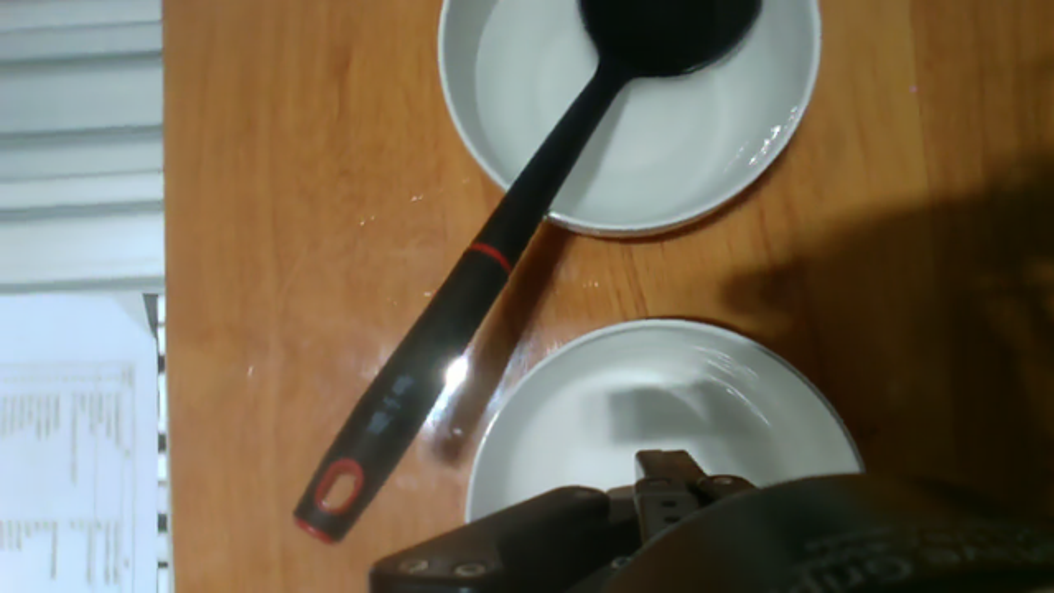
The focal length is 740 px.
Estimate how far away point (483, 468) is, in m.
0.35
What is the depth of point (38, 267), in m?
0.44
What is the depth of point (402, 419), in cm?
28.2
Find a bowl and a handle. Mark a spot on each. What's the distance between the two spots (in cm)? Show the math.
Bowl: at (661, 384), depth: about 40.5 cm
Handle: at (374, 437), depth: about 27.6 cm
Gap in the image plane: about 12.8 cm
Depth gap = 40.5 - 27.6 = 12.9 cm
Straight-line distance = sqrt(gap in the image plane^2 + depth gap^2) = sqrt(12.8^2 + 12.9^2) = 18.2 cm
